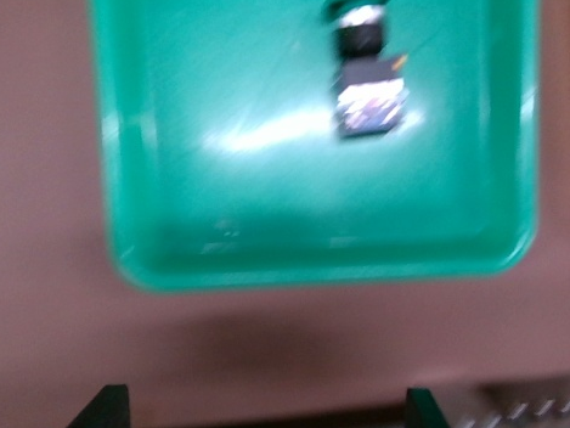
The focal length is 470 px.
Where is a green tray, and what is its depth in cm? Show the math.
Position in the image: (215, 202)
Opposite edges: (100, 113), (536, 113)
Span in the image = 536 − 100 = 436 px
Physical span ≈ 25.2 cm
Distance = focal length × physical span ÷ span in the image = 470 × 25.2 ÷ 436 = 27.2 cm
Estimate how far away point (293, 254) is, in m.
0.294
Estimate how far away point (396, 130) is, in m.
0.296
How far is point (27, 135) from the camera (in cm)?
28.6
